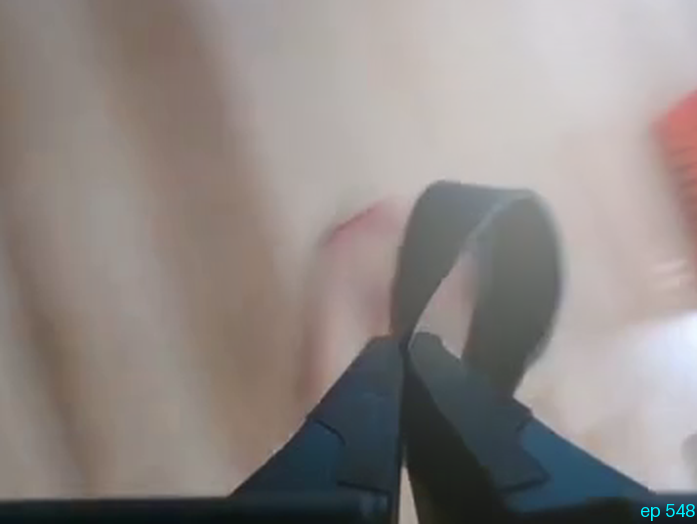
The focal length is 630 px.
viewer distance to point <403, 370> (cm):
8.9
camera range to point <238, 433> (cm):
20.3
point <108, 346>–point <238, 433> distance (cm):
4.9
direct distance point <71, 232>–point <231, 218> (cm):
4.9
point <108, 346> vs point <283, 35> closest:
point <108, 346>
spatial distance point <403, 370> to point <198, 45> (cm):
16.3
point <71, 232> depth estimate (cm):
19.3
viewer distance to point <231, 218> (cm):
21.0
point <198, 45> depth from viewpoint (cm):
21.3
